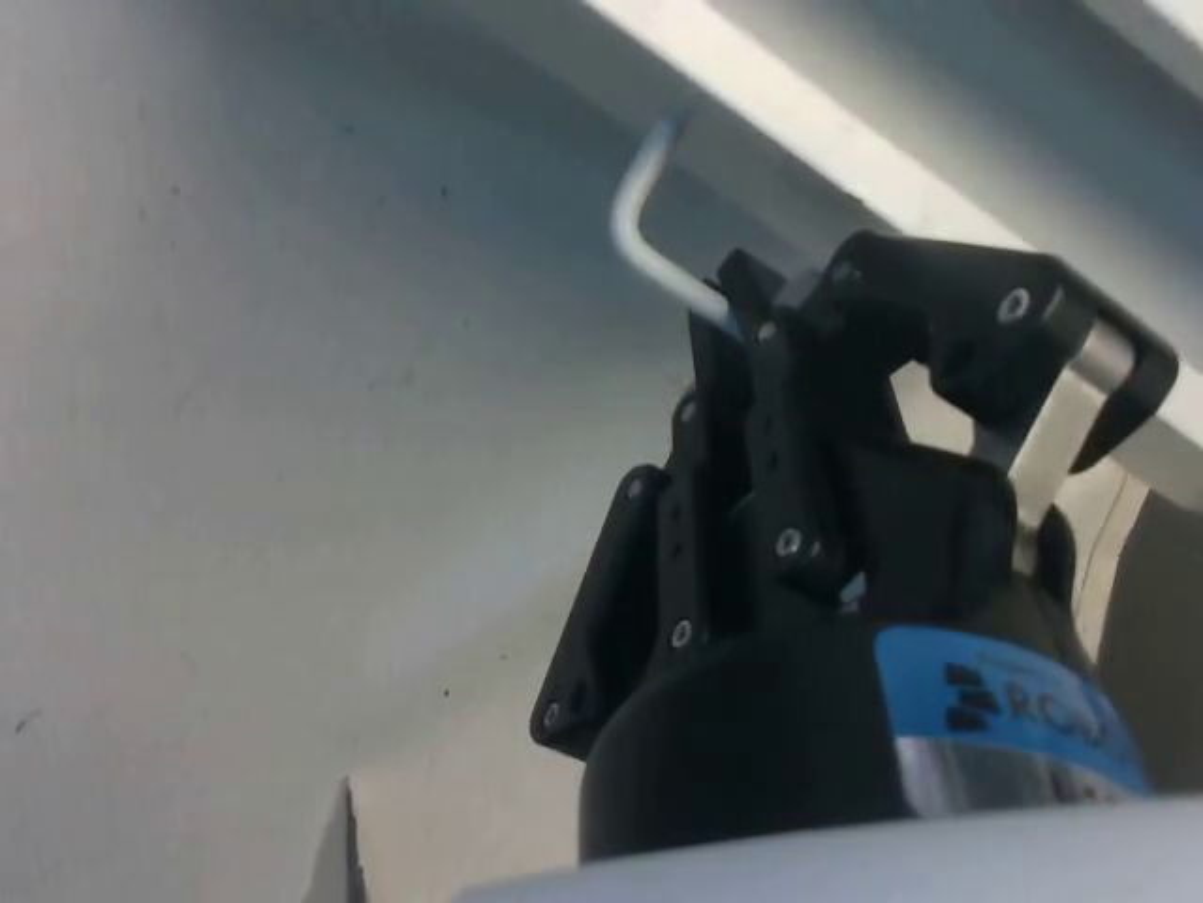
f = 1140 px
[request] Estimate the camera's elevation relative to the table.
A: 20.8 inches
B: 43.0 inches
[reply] A
